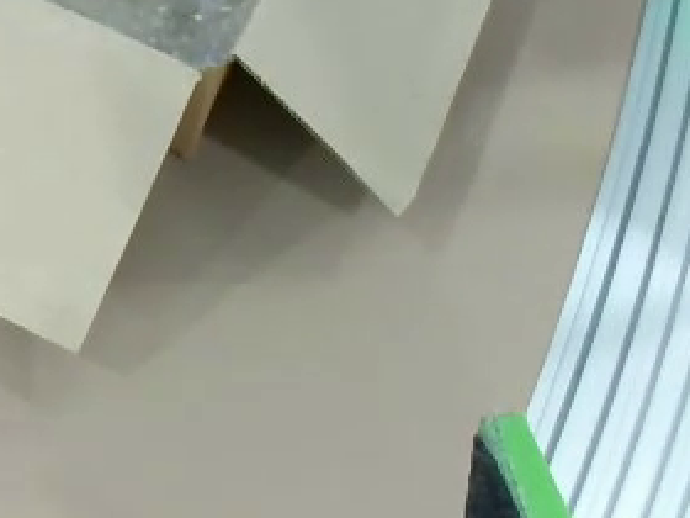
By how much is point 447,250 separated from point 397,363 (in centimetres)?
6.2

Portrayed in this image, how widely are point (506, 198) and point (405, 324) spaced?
0.087m

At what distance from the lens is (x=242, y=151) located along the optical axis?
42.6cm

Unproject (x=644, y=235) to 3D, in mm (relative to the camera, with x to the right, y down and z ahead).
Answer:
(226, -15, 647)

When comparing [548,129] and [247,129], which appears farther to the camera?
[548,129]

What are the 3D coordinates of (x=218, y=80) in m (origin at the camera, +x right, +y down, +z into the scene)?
(-0.048, -0.068, 0.334)

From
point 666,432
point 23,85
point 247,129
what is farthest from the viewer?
point 666,432

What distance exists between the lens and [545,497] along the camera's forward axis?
11.9cm

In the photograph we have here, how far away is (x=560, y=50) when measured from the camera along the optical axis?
48.6cm

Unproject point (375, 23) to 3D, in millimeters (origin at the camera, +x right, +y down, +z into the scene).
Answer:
(15, -100, 374)

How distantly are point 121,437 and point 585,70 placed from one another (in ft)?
1.040

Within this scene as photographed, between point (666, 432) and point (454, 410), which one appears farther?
point (666, 432)

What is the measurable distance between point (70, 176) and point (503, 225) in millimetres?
223

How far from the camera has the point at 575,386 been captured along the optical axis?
606 mm

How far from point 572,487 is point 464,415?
20.5 centimetres

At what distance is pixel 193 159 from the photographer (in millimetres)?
418

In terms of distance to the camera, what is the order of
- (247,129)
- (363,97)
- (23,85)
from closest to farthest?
(23,85) → (363,97) → (247,129)

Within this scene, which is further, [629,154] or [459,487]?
[629,154]

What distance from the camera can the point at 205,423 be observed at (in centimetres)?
39.5

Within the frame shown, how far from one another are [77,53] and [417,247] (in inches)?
7.68

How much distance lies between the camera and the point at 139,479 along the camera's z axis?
15.03 inches

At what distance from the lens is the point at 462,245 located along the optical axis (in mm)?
445

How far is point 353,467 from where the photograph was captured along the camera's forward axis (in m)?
0.408
